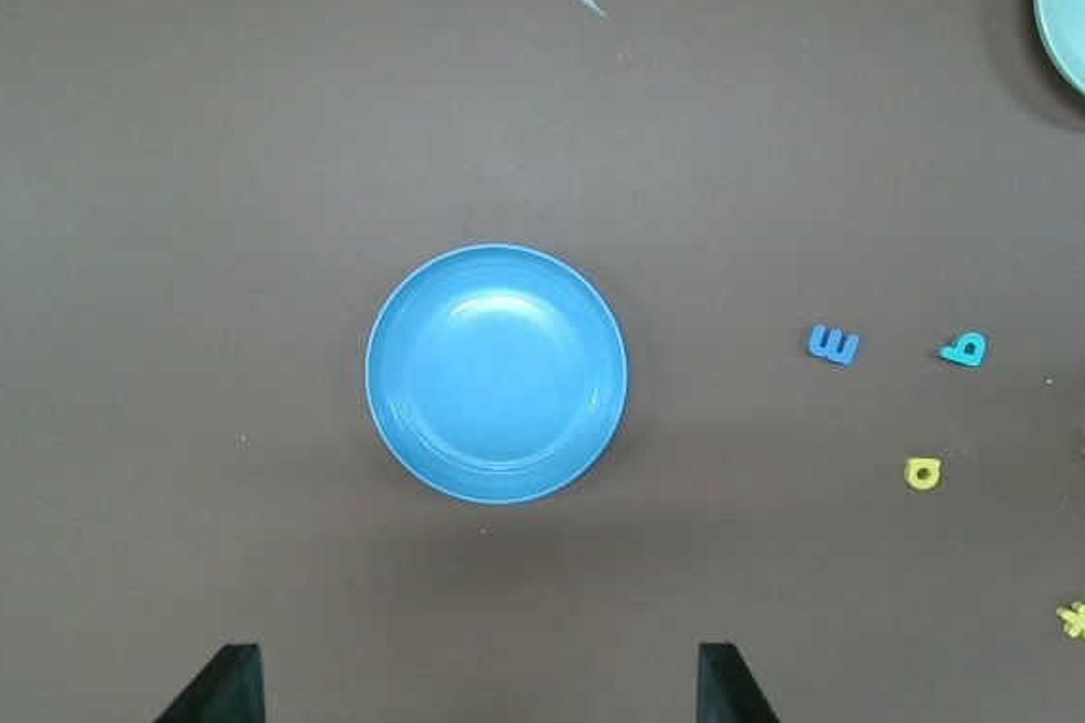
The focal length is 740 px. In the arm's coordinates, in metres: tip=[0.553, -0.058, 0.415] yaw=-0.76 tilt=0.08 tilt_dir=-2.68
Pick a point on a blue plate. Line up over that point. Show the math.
Blue plate: at (497, 373)
Where the gripper would land: (530, 375)
Gap right in the image ≈ -0.025 m
Gap up in the image ≈ 0.001 m
Image right, in the arm's axes = (cos(yaw), sin(yaw)) = (cos(-0.76), sin(-0.76)) = (0.725, -0.689)
Image up, in the arm's axes = (-sin(yaw), cos(yaw)) = (0.689, 0.725)
Move = gap right × image right + gap up × image up = -0.025 × (0.725, -0.689) + 0.001 × (0.689, 0.725) = (-0.017, 0.018) m
Target = tip + move = (0.553, -0.058) + (-0.017, 0.018) = (0.536, -0.040) m
Distance to move = √((-0.017)² + 0.018²) = 0.025 m
Lined up to begin with (within 0.02 m)? 0.025 ≥ 0.02, so no
